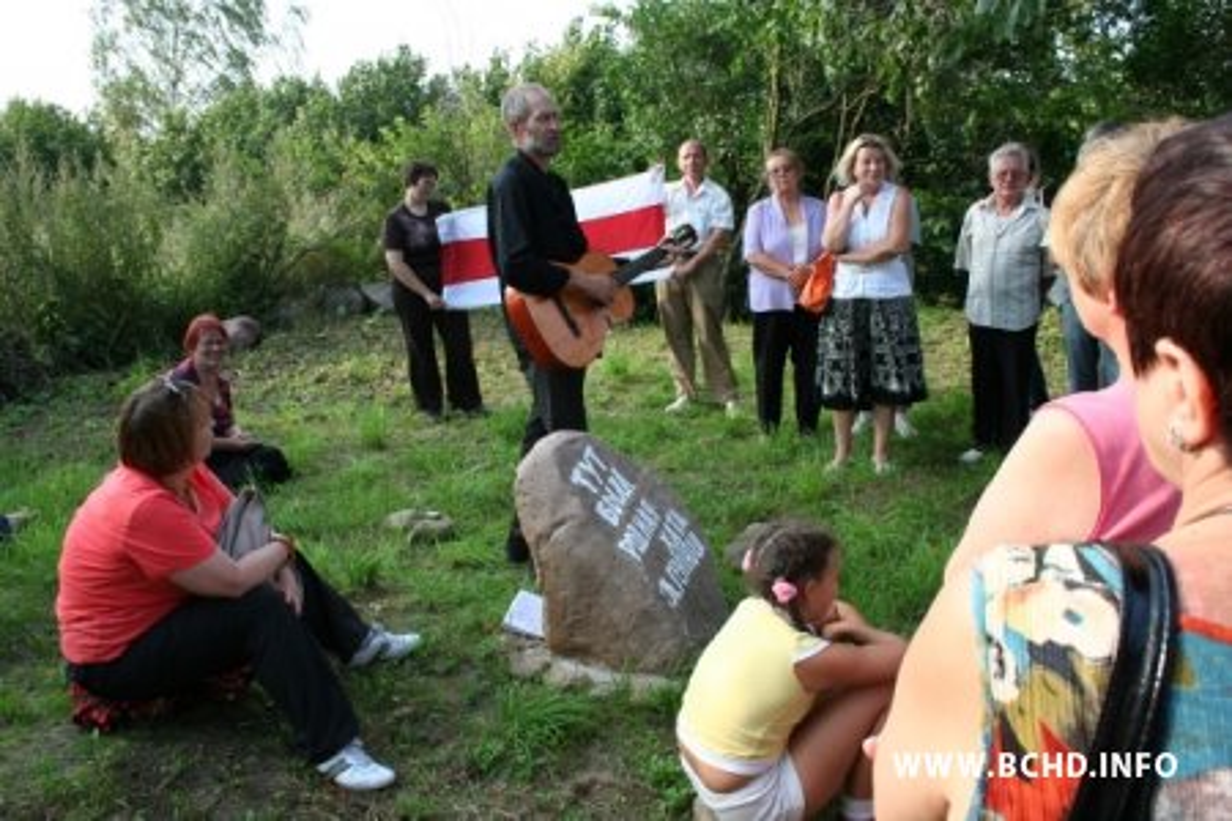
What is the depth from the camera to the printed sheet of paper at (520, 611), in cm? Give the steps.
Edge pixels: (523, 589), (523, 636)
True size across the line of sight ≈ 18.2 cm
Size in the image = 636 - 589 = 47 px
Focal length ≈ 1130 px
Distance from the camera = focal length × true size / size in the image = 1130 × 18.2 / 47 = 437.6 cm
